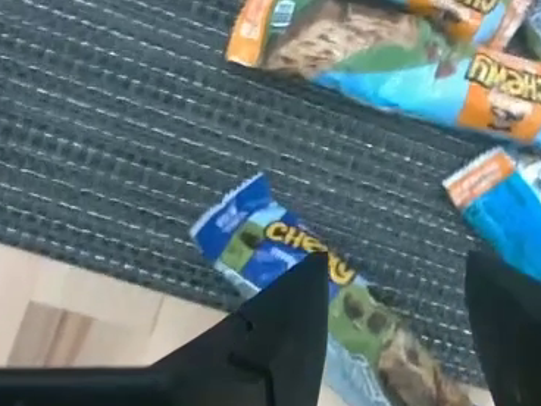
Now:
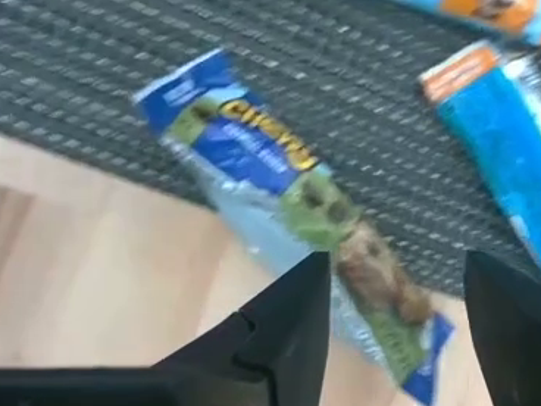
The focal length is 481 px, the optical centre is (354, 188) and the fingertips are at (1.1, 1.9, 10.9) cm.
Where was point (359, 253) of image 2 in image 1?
[400, 360]
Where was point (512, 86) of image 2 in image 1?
[530, 188]
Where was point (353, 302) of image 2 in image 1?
out of view
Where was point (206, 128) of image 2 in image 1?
[255, 254]
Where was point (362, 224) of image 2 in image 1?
[400, 331]
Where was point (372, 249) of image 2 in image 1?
[411, 354]
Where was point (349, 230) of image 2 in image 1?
[388, 338]
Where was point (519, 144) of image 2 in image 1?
out of view
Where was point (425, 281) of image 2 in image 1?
[463, 377]
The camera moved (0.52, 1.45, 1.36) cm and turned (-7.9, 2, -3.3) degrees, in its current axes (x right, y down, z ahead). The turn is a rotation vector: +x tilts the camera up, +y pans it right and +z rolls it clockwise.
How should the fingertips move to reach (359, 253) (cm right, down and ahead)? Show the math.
Match in image 1: (400, 360)
Lens distortion: small
With the camera's turn undone = (400, 360) rotated by (7.9, -2, 3.3) degrees = (374, 290)
Shift in y = 290 − 253 = 37 px
Pixels from centre = 290 − 188 = 102 px
Depth = (focal length × move down − pixels from centre × move ahead) / shift = (481 × 1.45 − 102 × 1.36) / 37 = (697.45 − 138.72) / 37 = 558.73 / 37 = 15.1 cm
Right of the camera = (x − centre x) × depth / focal length = (359 − 354) × 15.1 / 481 = 0.2 cm
Down from the camera = (y − centre y) × depth / focal length = (253 − 188) × 15.1 / 481 = 2.0 cm
Offset = (right, down, depth) − fingertips = (0.2, 2.0, 15.1) − (1.1, 1.9, 10.9) = (-0.9, 0.1, 4.2) cm
If I closed now, would that point be between the fingertips? no
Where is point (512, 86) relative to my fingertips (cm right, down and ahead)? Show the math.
Match in image 1: (530, 188)
Lens distortion: small
With the camera's turn undone = (530, 188) rotated by (7.9, -2, 3.3) degrees = (514, 131)
Shift in y = 131 − 86 = 45 px
Pixels from centre = 131 − 188 = -57 px
Depth = (focal length × move down − pixels from centre × move ahead) / shift = (481 × 1.45 − (-57) × 1.36) / 45 = (697.45 − (-77.52)) / 45 = 774.97 / 45 = 17.2 cm
Right of the camera = (x − centre x) × depth / focal length = (512 − 354) × 17.2 / 481 = 5.6 cm
Down from the camera = (y − centre y) × depth / focal length = (86 − 188) × 17.2 / 481 = -3.6 cm
Offset = (right, down, depth) − fingertips = (5.6, -3.6, 17.2) − (1.1, 1.9, 10.9) = (4.5, -5.5, 6.3) cm
If I closed now, would that point be between the fingertips? no
